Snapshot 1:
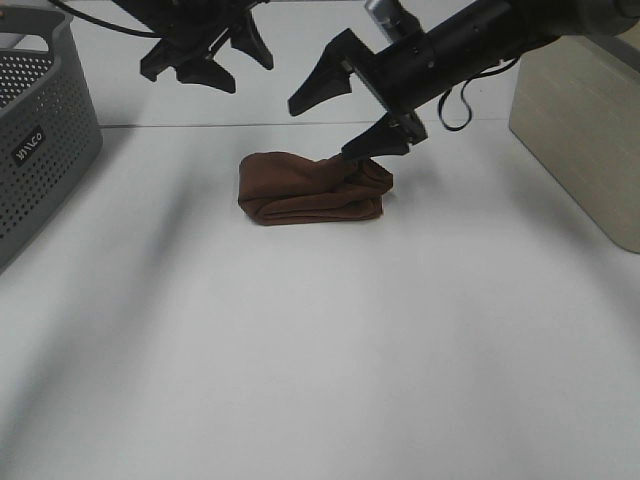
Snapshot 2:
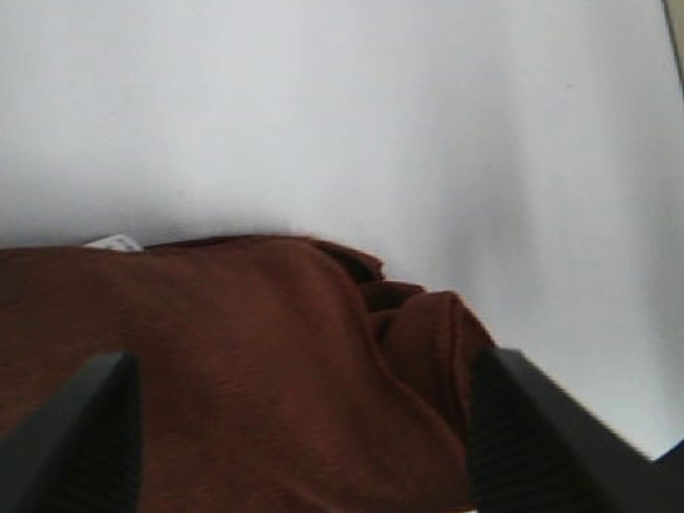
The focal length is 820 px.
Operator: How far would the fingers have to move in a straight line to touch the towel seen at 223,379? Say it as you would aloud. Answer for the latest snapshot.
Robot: Fifteen centimetres
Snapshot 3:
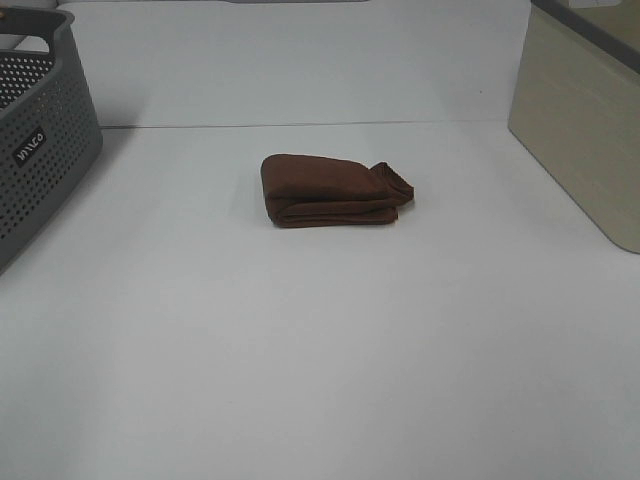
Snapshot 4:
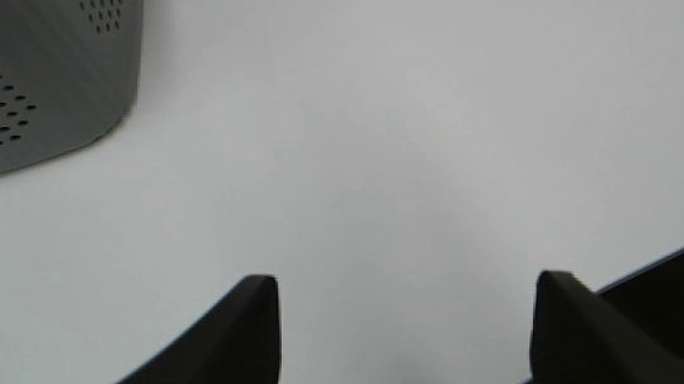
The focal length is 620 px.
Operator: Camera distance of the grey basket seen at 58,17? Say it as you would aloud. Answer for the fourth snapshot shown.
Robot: Thirty-three centimetres
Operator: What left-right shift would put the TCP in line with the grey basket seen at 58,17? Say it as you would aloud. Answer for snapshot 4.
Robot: Seventeen centimetres left
